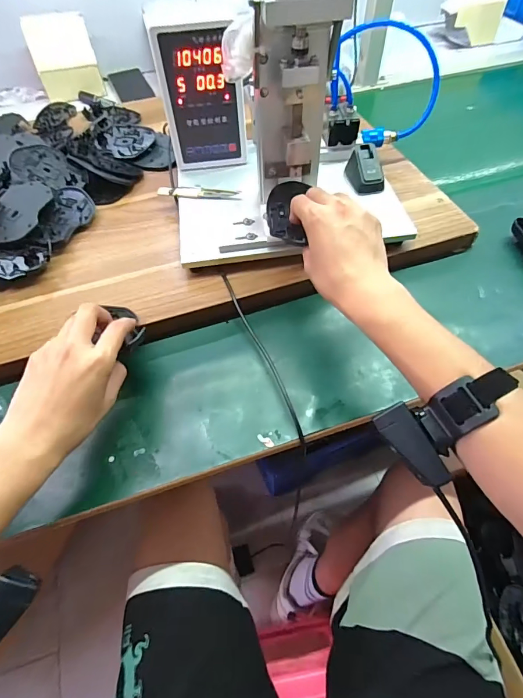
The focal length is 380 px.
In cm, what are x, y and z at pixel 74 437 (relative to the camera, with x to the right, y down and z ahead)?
(-16.1, 7.7, 33.1)

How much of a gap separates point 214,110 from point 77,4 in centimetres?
84.0

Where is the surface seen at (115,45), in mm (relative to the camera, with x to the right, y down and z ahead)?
(-411, -855, 1078)

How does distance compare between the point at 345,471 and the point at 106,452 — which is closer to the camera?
the point at 106,452

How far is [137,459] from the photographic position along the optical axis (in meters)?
0.392

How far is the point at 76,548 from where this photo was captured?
96.3cm

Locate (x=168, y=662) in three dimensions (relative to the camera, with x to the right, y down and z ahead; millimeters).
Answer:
(-96, 322, 394)

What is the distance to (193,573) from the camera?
0.445 metres

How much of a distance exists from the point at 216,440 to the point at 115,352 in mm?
137

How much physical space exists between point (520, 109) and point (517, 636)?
4.103ft

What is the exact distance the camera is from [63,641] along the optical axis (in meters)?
0.889

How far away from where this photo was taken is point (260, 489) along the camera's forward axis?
1.082m

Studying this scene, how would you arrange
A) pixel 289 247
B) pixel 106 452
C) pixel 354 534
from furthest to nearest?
1. pixel 354 534
2. pixel 289 247
3. pixel 106 452

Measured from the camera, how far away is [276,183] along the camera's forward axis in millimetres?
485

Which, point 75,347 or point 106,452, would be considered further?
point 106,452

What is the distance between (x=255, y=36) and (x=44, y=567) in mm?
1125

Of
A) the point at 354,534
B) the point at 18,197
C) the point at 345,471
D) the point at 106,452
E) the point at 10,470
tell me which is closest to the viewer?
the point at 10,470

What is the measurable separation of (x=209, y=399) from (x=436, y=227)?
38.6 centimetres

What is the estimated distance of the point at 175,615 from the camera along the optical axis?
16.43 inches

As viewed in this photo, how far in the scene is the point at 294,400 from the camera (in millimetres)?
422

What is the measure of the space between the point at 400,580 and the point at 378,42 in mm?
985

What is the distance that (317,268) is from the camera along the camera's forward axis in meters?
0.370
